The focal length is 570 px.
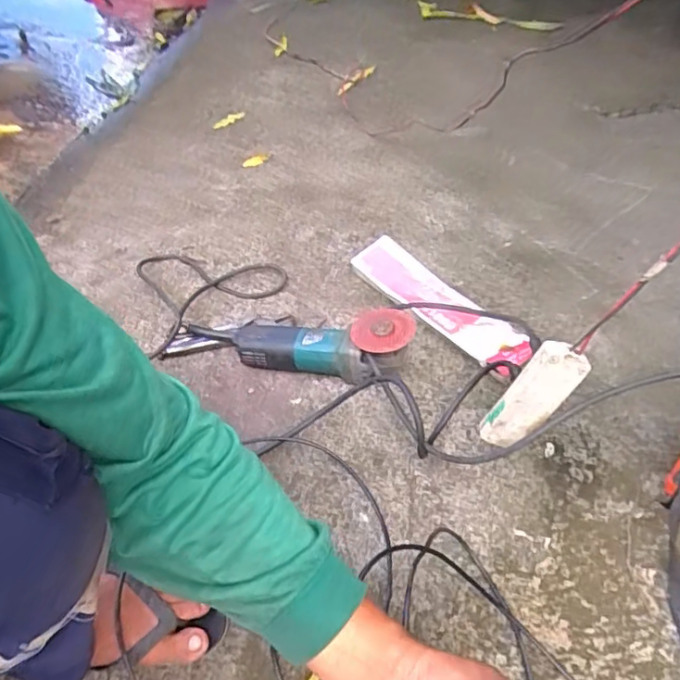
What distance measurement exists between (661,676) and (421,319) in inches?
19.66

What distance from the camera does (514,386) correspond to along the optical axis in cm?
61.0

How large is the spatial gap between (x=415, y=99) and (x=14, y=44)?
1715 millimetres

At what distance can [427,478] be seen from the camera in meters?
0.70

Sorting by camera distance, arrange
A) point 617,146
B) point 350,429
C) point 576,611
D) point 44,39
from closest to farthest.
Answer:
point 576,611 → point 350,429 → point 617,146 → point 44,39

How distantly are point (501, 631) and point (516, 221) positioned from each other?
715 mm

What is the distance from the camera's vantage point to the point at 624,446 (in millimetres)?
709

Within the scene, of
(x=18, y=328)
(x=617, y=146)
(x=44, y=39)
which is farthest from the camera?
(x=44, y=39)

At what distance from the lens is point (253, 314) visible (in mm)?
954

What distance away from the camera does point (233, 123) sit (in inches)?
59.51

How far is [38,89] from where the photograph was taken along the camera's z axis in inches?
74.17

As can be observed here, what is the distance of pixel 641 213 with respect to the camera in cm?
103.1

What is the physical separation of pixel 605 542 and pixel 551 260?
0.50 m

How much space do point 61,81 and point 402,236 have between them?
5.023 feet

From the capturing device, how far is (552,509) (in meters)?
0.66

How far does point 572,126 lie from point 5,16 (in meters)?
2.23

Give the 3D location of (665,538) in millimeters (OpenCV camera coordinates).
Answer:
(347, 213, 625)

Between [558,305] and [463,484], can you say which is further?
[558,305]

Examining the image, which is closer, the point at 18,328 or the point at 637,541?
the point at 18,328

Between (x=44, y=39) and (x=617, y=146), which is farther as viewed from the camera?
(x=44, y=39)

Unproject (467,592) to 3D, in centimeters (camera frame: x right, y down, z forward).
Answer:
(13.2, 26.3, 59.7)

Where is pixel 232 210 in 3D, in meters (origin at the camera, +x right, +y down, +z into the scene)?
(-0.229, -0.275, 1.200)

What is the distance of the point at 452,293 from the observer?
895mm
